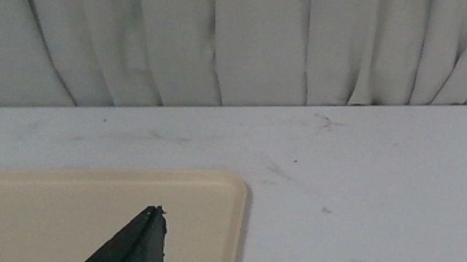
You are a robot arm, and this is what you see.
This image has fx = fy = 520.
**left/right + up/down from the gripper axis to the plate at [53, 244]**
Go 227 mm left and 258 mm down.

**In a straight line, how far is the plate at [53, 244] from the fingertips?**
It's 415 mm.

